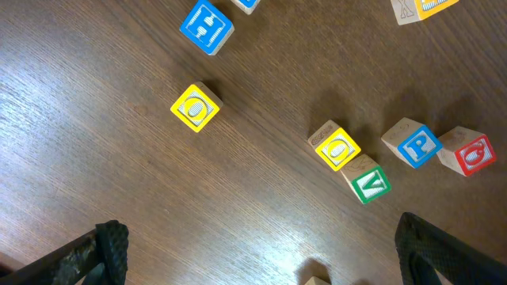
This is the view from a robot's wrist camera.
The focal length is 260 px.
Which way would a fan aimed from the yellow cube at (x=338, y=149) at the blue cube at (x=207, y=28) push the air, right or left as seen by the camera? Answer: left
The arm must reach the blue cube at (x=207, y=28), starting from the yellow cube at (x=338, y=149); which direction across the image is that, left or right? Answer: left
